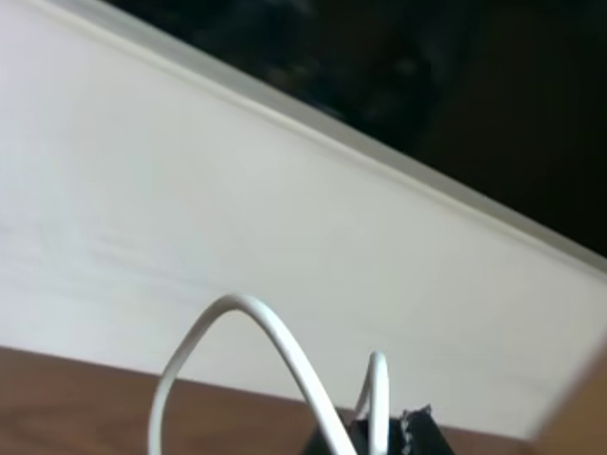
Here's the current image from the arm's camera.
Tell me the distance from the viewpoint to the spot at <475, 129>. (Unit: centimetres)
80.3 centimeters

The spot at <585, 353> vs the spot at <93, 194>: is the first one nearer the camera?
no

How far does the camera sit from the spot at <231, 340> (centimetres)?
74.2 centimeters

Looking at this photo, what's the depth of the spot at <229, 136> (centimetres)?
61.5 centimeters

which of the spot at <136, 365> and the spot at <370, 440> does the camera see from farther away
the spot at <136, 365>

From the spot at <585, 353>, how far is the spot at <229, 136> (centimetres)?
75.3 centimeters

